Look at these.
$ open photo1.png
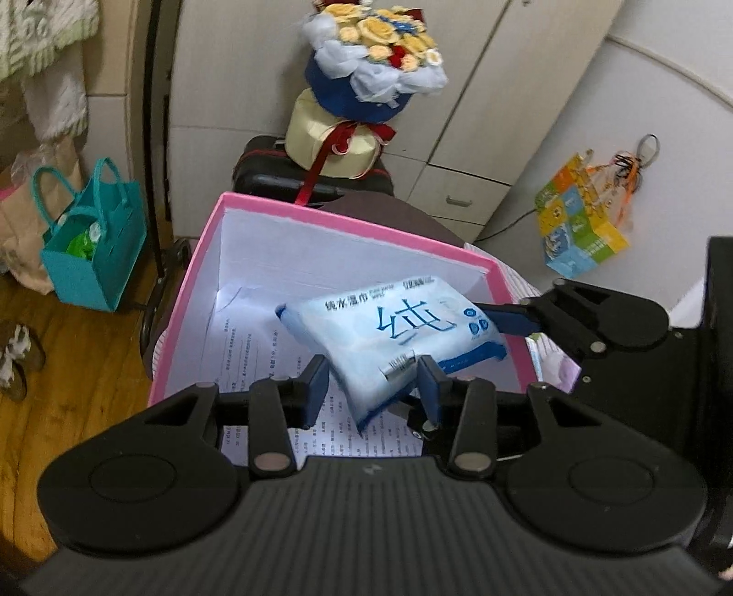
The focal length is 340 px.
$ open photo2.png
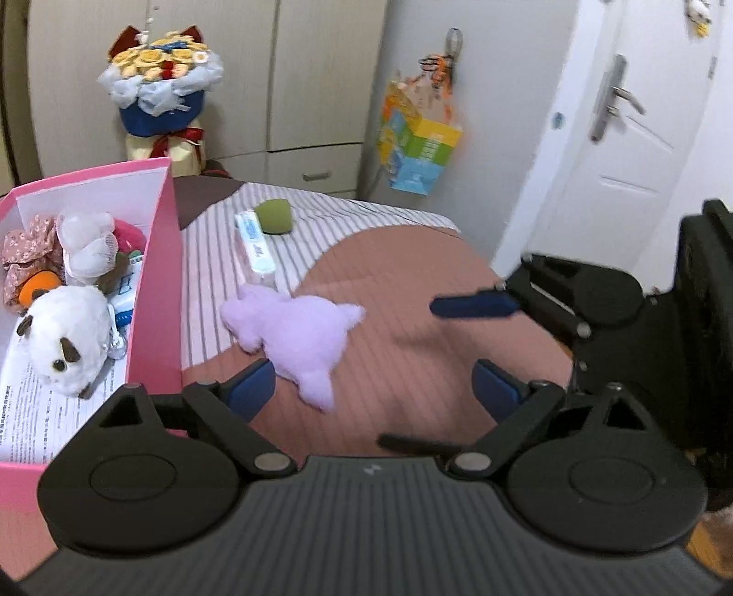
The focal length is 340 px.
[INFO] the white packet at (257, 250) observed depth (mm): 294
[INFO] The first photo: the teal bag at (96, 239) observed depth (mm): 594
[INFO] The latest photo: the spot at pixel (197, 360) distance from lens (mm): 245
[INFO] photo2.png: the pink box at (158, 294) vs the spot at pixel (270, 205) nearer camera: pink box at (158, 294)
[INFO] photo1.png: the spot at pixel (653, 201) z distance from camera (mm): 575
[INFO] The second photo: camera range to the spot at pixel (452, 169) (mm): 794
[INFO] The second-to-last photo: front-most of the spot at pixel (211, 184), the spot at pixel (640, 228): spot at pixel (640, 228)
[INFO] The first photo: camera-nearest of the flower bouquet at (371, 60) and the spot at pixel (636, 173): flower bouquet at (371, 60)
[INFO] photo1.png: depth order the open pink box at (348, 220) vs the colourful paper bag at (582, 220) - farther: colourful paper bag
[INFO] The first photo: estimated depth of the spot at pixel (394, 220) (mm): 451
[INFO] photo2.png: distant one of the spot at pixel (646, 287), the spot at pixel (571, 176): spot at pixel (646, 287)
